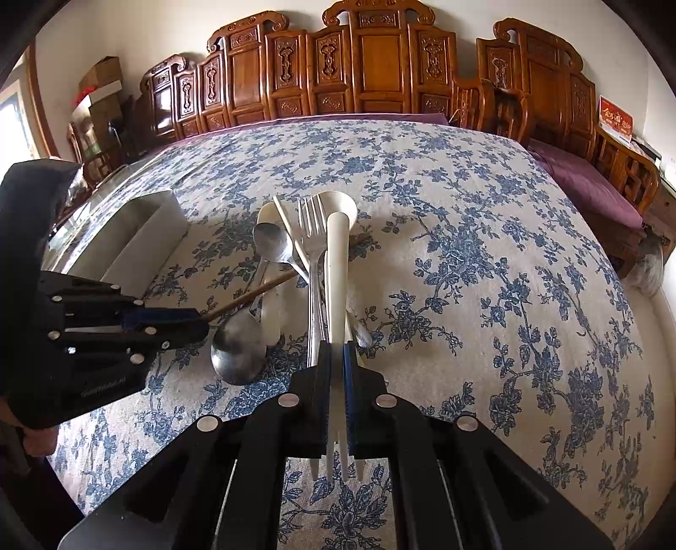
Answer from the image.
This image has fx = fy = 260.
I need to know: is the spot at pixel (251, 343) nearer the camera than the spot at pixel (355, 364) is? (Y/N) Answer: N
How far away from the viewer does the spot at pixel (488, 94) sit (metres)? Tell me briefly. Answer: About 0.437m.
From this vantage point, how far off is the spot at pixel (145, 125) (metres)? Tell me briefly. Answer: Somewhere near 1.236m.
Please compute the straight-line distance between the spot at pixel (488, 94) and the spot at pixel (329, 111). Use metres. Answer in a sentence. Answer: My estimate is 0.811m.
The spot at pixel (503, 438) or the spot at pixel (329, 111), which one's closer? Answer in a sentence. Answer: The spot at pixel (503, 438) is closer to the camera.
Estimate the distance between the camera and the spot at pixel (345, 203). Use metres. Tell me briefly. Answer: Somewhere near 0.231m.
